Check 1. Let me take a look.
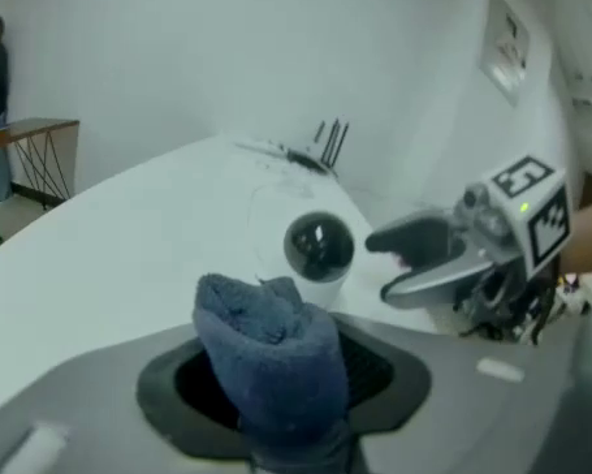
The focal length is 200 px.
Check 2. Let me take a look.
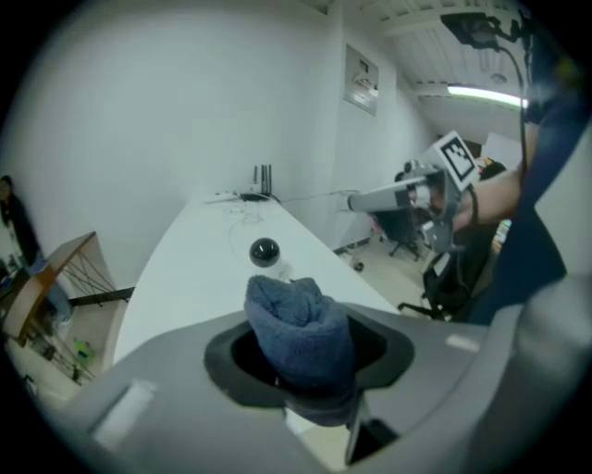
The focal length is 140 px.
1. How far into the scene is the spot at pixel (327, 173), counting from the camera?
About 1.110 metres from the camera.
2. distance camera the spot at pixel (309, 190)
I'd say 1.284 metres.
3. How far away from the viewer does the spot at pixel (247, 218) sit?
About 0.604 metres.
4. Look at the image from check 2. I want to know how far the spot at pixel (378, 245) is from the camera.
It's about 1.969 metres away.
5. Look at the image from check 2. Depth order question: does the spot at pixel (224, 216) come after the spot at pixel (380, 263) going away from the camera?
No
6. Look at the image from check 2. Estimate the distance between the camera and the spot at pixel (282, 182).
I'd estimate 1.132 metres.
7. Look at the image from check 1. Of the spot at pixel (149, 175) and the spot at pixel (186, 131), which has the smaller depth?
The spot at pixel (149, 175), I think.
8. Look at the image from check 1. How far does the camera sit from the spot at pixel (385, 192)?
1.078 metres, roughly.
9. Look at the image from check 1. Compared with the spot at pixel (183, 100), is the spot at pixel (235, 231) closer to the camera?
Yes
